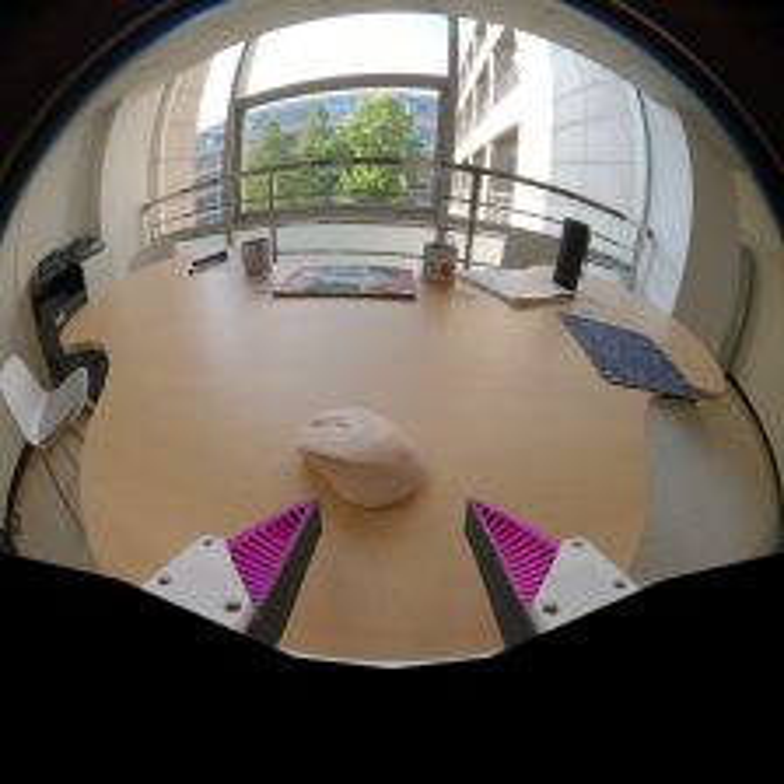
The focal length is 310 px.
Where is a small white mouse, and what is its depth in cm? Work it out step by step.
Pixel: (362, 453)
Edges: (332, 487), (389, 425)
Size in pixels = √((389 - 332)² + (487 - 425)²) = 84 px
True size ≈ 6.4 cm
Distance from the camera = focal length × true size / size in pixels = 310 × 6.4 / 84 = 23.6 cm
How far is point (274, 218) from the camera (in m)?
1.730
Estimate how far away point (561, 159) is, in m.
2.236
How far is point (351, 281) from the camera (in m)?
0.593
